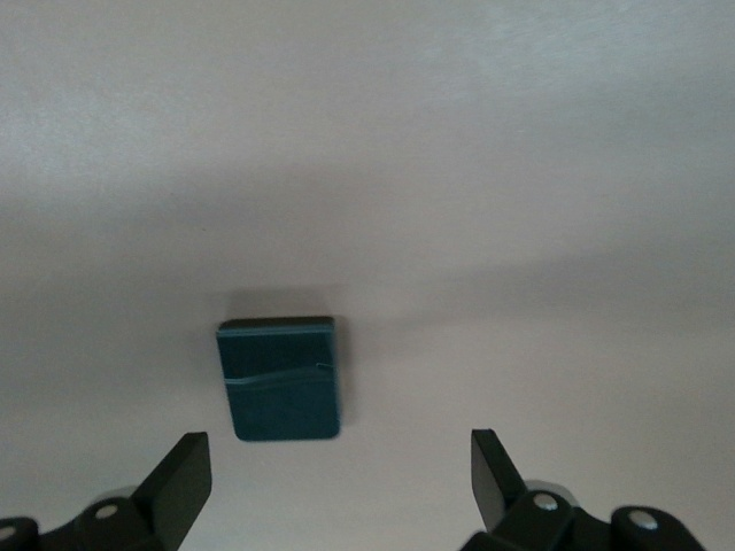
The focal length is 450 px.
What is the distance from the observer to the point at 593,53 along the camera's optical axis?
0.747 ft

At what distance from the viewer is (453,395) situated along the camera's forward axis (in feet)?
0.968

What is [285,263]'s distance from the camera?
267mm

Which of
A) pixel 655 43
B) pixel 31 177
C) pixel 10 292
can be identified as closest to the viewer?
pixel 655 43

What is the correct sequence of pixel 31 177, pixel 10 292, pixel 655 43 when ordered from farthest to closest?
pixel 10 292 > pixel 31 177 > pixel 655 43

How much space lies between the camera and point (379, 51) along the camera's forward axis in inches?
9.00

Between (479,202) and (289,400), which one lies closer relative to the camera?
(479,202)

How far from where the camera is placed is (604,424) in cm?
30.1

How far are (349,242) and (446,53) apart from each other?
114mm

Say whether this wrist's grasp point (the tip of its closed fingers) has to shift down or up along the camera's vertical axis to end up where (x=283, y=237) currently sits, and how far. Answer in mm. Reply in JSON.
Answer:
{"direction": "up", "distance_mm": 83}

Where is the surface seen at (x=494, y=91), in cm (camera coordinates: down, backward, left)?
(-9.9, -23.4, -6.6)

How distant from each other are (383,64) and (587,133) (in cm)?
11.7

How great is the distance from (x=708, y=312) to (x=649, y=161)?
10.7 cm

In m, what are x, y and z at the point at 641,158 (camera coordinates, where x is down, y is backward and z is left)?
(-0.066, -0.245, -0.151)

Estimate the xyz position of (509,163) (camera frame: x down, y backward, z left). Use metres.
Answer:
(-0.063, -0.246, -0.077)

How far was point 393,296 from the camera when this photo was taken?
0.895ft

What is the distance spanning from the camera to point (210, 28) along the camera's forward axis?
0.226 metres

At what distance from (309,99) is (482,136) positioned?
0.096 meters

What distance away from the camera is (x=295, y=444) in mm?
309

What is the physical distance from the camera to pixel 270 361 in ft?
0.883

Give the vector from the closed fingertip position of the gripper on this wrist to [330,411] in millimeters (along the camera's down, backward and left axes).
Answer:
(25, -117, 14)

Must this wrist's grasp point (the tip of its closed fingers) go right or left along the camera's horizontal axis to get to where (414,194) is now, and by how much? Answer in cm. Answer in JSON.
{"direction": "right", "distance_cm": 3.6}

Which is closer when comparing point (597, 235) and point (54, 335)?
point (597, 235)

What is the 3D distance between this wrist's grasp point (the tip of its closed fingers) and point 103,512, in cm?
8.0

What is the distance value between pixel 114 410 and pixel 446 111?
0.942 ft

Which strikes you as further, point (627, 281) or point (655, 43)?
point (627, 281)

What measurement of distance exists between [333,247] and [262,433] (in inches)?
5.15
